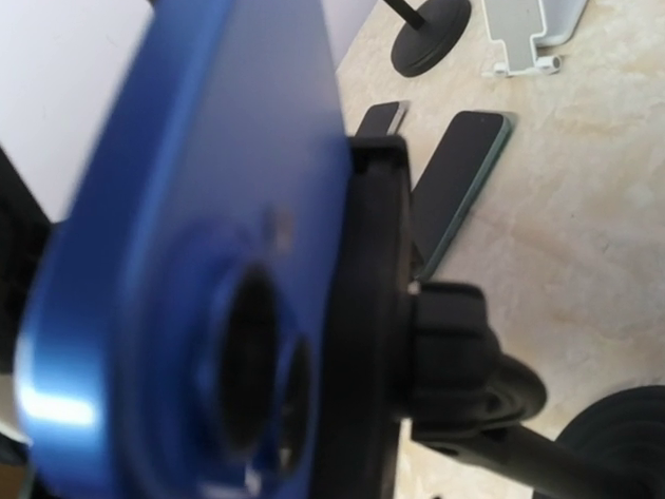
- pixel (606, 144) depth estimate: 32.0 centimeters.
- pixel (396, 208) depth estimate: 10.7 centimeters.
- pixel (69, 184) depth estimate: 71.0 centimeters.
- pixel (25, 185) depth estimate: 10.5 centimeters.
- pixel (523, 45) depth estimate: 39.9 centimeters.
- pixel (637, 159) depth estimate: 29.7 centimeters.
